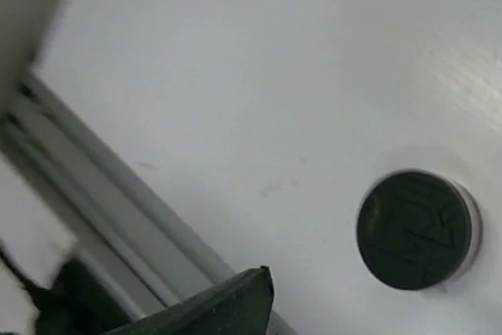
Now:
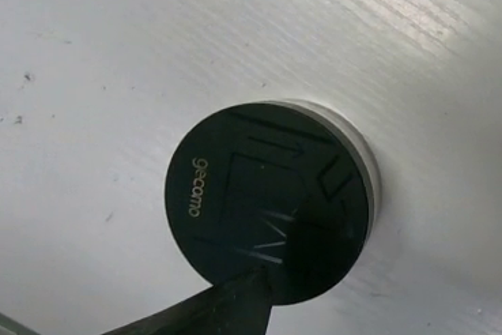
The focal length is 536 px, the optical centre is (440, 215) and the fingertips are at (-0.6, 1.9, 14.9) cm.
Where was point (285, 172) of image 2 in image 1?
[421, 208]
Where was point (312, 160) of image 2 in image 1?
[437, 202]
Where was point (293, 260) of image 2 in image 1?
[420, 262]
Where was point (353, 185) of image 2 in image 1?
[458, 219]
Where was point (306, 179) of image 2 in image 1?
[432, 213]
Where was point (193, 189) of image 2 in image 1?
[372, 217]
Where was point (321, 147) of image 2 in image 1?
[443, 195]
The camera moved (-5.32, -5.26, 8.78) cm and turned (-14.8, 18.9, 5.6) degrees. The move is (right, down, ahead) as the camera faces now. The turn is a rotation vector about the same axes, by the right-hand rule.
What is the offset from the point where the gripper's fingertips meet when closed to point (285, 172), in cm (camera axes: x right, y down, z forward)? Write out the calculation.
In image 1: (421, 208)
Lens distortion: small
Corrected for the turn = (421, 208) rotated by (14.8, -18.9, -5.6) degrees = (222, 71)
Parallax in y = 71 - 172 = -101 px
Pixels from centre = 71 - 215 = -144 px
Depth = (focal length * move down - pixels from centre * move ahead) / parallax = (536 * (-5.26) - (-144) * 8.78) / (-101) = (-2819.36 - (-1264.32)) / (-101) = -1555.04 / (-101) = 15.4 cm
Right of the camera = (x - centre x) * depth / focal length = (285 - 440) * 15.4 / 536 = -4.5 cm
Down from the camera = (y - centre y) * depth / focal length = (172 - 215) * 15.4 / 536 = -1.2 cm
Offset = (right, down, depth) - fingertips = (-4.5, -1.2, 15.4) - (-0.6, 1.9, 14.9) = (-3.9, -3.1, 0.5) cm
Between the fingers? no
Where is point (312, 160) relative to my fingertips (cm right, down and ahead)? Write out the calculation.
In image 1: (437, 202)
Lens distortion: small
Corrected for the turn = (437, 202) rotated by (14.8, -18.9, -5.6) degrees = (239, 63)
Parallax in y = 63 - 160 = -97 px
Pixels from centre = 63 - 215 = -152 px
Depth = (focal length * move down - pixels from centre * move ahead) / parallax = (536 * (-5.26) - (-152) * 8.78) / (-97) = (-2819.36 - (-1334.56)) / (-97) = -1484.8 / (-97) = 15.3 cm
Right of the camera = (x - centre x) * depth / focal length = (312 - 440) * 15.3 / 536 = -3.7 cm
Down from the camera = (y - centre y) * depth / focal length = (160 - 215) * 15.3 / 536 = -1.6 cm
Offset = (right, down, depth) - fingertips = (-3.7, -1.6, 15.3) - (-0.6, 1.9, 14.9) = (-3.1, -3.5, 0.4) cm
Between the fingers? no
